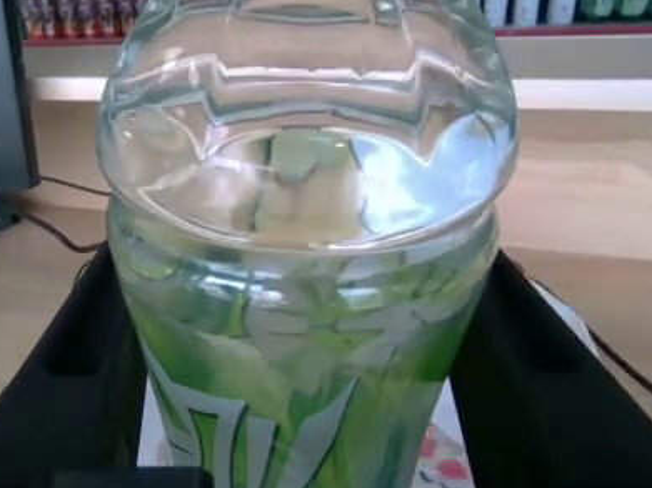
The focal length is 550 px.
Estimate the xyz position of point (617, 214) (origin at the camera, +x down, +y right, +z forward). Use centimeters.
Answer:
(-2.5, 23.8, 48.2)

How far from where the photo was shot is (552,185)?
1.572 feet

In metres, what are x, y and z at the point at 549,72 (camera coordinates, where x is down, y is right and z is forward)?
(-0.113, 0.145, 0.375)

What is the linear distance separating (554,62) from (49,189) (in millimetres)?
493

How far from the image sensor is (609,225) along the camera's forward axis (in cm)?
48.8

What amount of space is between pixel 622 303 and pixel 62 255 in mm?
480

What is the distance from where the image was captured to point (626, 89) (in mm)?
364

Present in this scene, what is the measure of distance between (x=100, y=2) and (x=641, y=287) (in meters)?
1.75

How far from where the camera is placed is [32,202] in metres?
0.57

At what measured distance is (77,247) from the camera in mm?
506

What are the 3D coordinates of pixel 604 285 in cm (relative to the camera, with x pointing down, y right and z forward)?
(3.3, 21.7, 46.0)

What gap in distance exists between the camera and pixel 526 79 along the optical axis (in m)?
0.37

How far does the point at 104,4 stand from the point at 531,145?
165.3 cm

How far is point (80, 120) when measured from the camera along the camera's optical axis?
0.52m

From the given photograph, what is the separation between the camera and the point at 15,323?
0.41 metres

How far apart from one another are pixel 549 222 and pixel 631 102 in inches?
5.65

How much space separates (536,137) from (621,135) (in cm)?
6.0

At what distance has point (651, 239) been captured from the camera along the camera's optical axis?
0.49 meters
